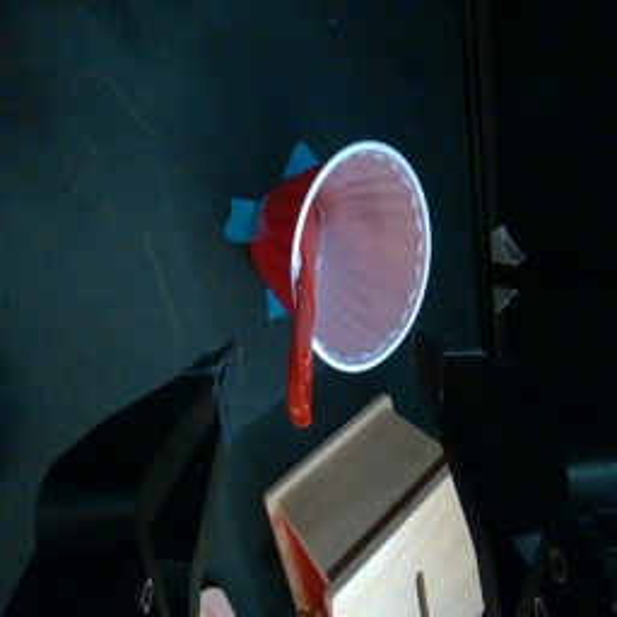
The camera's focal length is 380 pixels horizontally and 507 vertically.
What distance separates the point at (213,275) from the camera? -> As far as I can tell, the point at (213,275) is 287 millimetres from the camera.
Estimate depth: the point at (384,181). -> The camera depth at the point at (384,181) is 243 millimetres.
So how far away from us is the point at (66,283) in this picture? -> The camera sees the point at (66,283) at a depth of 238 millimetres.
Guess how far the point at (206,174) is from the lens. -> Along the camera's viewing axis, the point at (206,174) is 273 millimetres out.
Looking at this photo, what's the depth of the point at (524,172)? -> Looking through the camera, the point at (524,172) is about 395 millimetres away.
